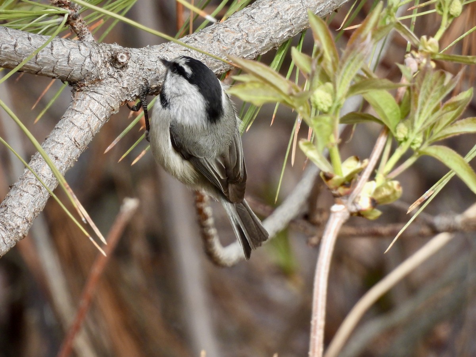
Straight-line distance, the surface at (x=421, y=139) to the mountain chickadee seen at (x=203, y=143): 193 millimeters.
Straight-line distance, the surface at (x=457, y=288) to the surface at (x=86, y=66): 355 millimeters.
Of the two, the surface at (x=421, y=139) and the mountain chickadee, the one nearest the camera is the surface at (x=421, y=139).
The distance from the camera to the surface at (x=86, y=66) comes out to 254 millimeters.
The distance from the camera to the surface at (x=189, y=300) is 489 millimeters.
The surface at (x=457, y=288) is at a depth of 508 millimeters.
